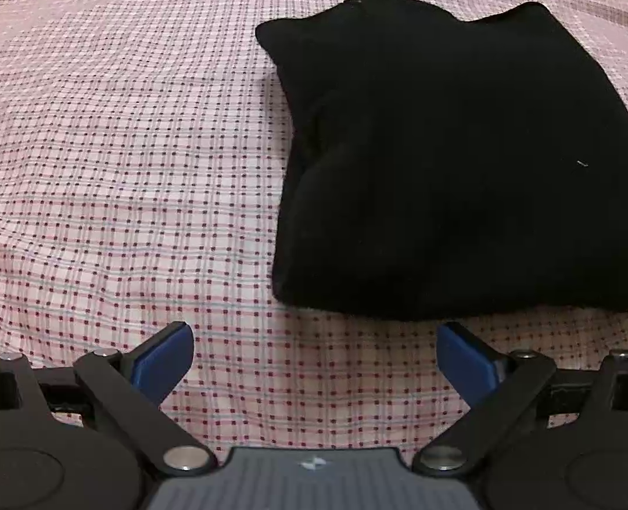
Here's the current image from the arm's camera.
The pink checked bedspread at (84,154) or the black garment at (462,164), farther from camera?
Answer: When the pink checked bedspread at (84,154) and the black garment at (462,164) are compared by camera distance, the farther is the pink checked bedspread.
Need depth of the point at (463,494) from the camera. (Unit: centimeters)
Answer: The z-distance from the camera to the point at (463,494) is 5 cm.
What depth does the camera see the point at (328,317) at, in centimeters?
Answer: The camera sees the point at (328,317) at a depth of 17 cm.
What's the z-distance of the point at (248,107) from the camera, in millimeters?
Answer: In camera coordinates, the point at (248,107) has a depth of 231 mm.
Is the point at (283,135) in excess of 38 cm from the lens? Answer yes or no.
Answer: No
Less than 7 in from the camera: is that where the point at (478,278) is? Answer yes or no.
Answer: Yes
